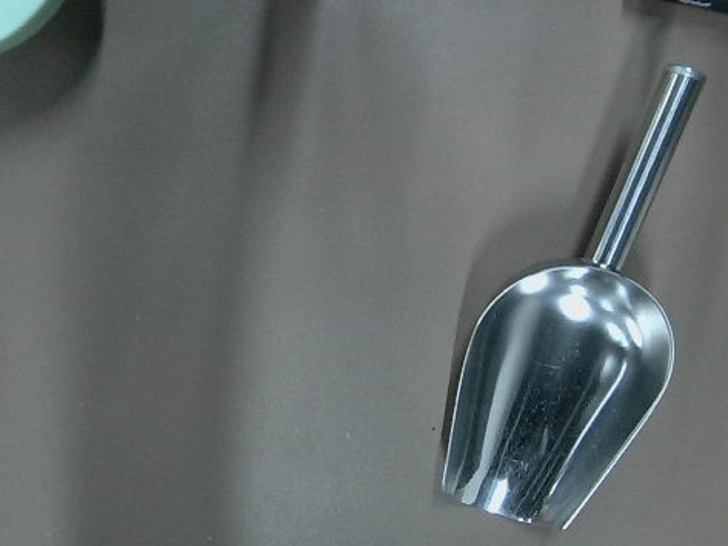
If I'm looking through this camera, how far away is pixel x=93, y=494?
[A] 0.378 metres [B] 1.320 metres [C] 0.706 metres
A

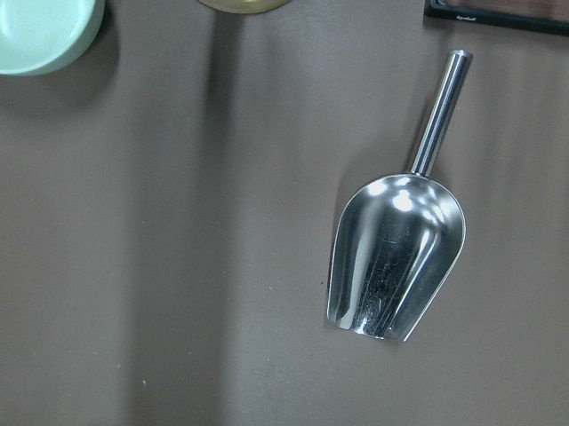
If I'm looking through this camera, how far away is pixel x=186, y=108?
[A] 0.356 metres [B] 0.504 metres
A

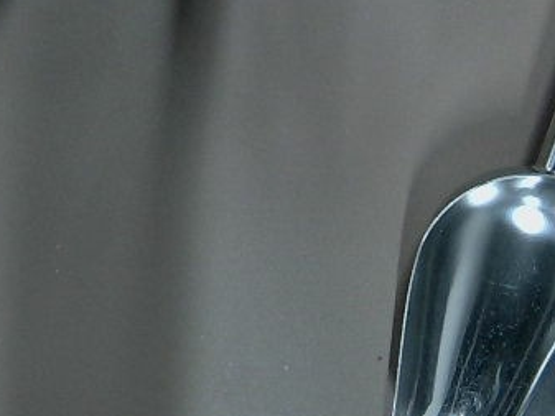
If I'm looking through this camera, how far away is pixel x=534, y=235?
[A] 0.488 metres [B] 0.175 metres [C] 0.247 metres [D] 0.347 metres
D

